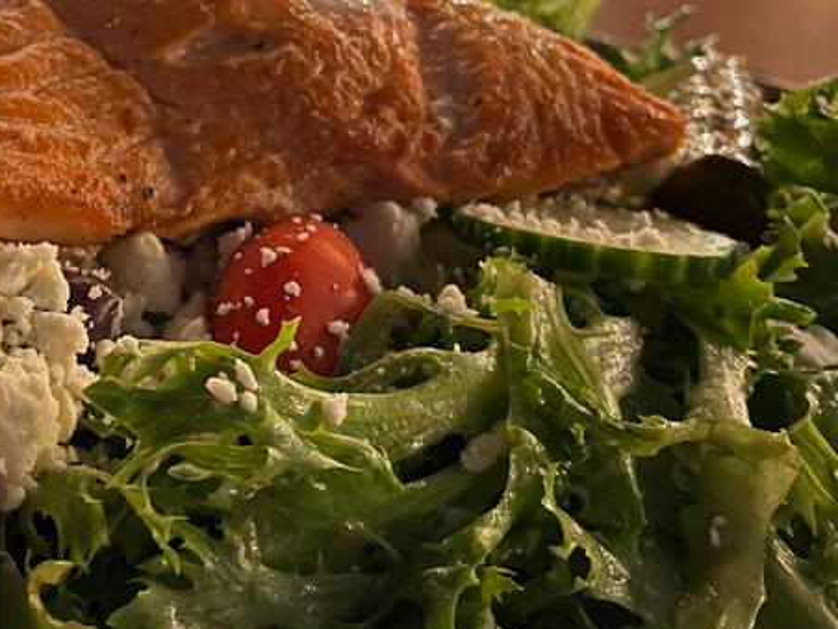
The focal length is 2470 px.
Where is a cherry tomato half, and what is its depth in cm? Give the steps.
Location: (292, 292)
Endpoints: (212, 334), (360, 258)
Apparent size = sqrt((360 - 212)^2 + (334 - 258)^2) = 166 px
True size: about 2.4 cm
Distance = focal length * true size / apparent size = 2470 * 2.4 / 166 = 35.7 cm
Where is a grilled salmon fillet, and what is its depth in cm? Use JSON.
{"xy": [188, 77], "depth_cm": 38.6}
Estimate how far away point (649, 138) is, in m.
0.400
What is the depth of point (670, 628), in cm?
32.1
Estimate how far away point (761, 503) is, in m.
0.330
